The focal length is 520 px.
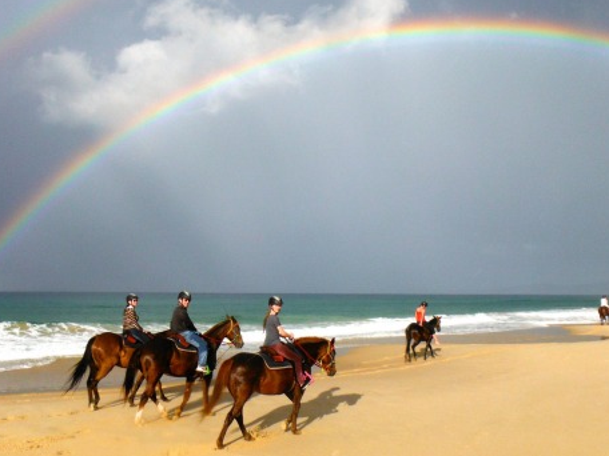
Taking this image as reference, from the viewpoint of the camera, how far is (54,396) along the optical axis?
13698 millimetres

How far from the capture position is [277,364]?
8.76 m

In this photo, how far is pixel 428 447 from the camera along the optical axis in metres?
8.24

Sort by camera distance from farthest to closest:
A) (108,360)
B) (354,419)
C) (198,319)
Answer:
1. (198,319)
2. (108,360)
3. (354,419)

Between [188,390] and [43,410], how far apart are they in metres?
3.36

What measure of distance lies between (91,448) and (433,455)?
5.50 metres

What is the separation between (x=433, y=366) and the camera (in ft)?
58.5

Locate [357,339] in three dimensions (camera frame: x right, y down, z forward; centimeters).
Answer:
(327, 690, 3195)

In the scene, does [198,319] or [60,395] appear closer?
[60,395]

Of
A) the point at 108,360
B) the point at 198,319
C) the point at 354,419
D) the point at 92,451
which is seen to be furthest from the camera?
the point at 198,319

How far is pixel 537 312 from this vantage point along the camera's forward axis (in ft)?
244

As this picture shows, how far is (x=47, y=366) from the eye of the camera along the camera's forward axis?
1965 cm

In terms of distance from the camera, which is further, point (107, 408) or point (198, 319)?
point (198, 319)

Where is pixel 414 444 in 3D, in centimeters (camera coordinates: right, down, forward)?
(181, 356, 843)

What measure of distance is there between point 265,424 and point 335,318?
57.7 m

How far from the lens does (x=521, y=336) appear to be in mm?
31802

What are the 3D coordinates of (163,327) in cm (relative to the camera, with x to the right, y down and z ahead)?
(-1115, 796, 4220)

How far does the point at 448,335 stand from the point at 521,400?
2375 cm

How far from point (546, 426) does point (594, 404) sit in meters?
2.10

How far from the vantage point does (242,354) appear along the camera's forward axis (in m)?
8.75

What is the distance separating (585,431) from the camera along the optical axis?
865cm

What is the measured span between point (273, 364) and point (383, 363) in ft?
39.4

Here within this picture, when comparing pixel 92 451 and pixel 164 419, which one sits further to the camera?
pixel 164 419
